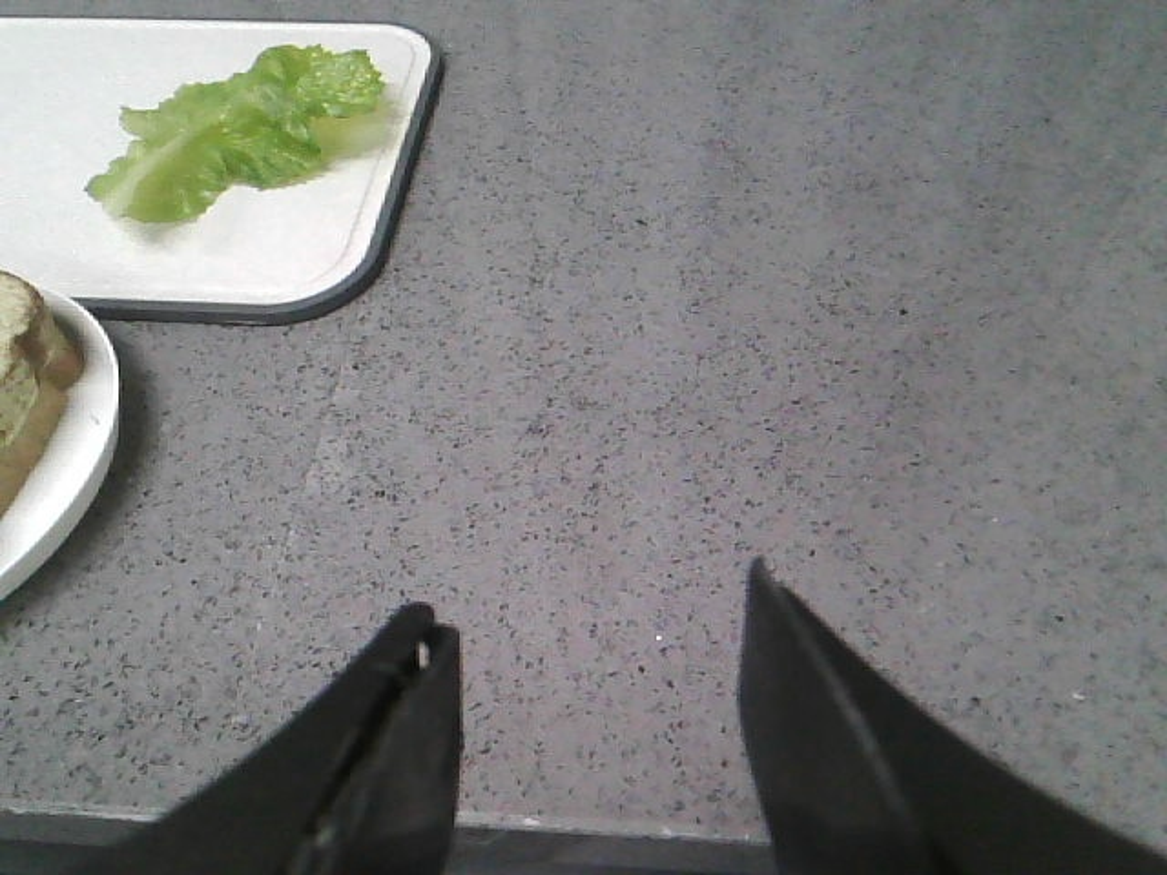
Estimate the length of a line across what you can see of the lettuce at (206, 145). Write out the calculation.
Actual size ≈ 15.0 cm
Edges: (90, 194), (380, 75)
Apparent size = √((380 − 90)² + (194 − 75)²) = 313 px
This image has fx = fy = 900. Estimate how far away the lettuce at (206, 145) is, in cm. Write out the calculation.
Depth = focal length × actual size / apparent size = 900 × 15.0 / 313 = 43.1 cm
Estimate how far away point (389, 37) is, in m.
0.527
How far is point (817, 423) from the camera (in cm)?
35.0
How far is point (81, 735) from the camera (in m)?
0.280
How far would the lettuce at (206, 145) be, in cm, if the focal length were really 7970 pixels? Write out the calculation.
Depth = focal length × actual size / apparent size = 7970 × 15.0 / 313 = 381.9 cm
